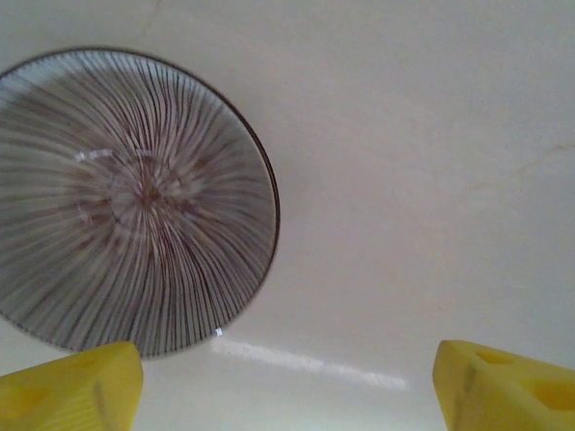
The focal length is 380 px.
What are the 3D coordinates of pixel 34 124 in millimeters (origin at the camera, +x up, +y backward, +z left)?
(32, -132, 90)

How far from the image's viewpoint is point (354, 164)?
195 mm

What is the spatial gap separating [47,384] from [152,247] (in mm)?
110

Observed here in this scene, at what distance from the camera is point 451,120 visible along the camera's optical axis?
0.196 metres

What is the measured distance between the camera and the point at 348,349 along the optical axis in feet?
0.731

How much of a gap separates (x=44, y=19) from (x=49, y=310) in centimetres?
12.3

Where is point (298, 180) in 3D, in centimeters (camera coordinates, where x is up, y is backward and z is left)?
(1.8, -19.3, -0.6)

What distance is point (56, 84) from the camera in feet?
0.401

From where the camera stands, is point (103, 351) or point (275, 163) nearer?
point (103, 351)

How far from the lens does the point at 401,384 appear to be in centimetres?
23.5

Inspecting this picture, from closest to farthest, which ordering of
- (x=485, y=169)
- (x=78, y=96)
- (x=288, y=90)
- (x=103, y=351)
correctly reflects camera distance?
(x=103, y=351), (x=78, y=96), (x=288, y=90), (x=485, y=169)

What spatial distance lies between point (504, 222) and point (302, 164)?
0.122 m

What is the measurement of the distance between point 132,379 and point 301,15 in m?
0.162

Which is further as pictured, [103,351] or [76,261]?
[76,261]

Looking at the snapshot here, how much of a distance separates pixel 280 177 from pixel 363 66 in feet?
0.220

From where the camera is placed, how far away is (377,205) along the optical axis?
7.98 inches

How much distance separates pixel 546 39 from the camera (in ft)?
0.632

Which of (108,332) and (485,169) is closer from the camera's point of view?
(108,332)

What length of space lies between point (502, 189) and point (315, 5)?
0.139 m

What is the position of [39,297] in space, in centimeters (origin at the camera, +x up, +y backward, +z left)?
(-3.2, -14.4, 9.7)

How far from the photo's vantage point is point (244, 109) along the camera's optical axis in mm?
181

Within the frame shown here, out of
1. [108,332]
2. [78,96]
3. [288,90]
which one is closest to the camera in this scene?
[78,96]

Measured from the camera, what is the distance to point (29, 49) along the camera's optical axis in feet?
0.533
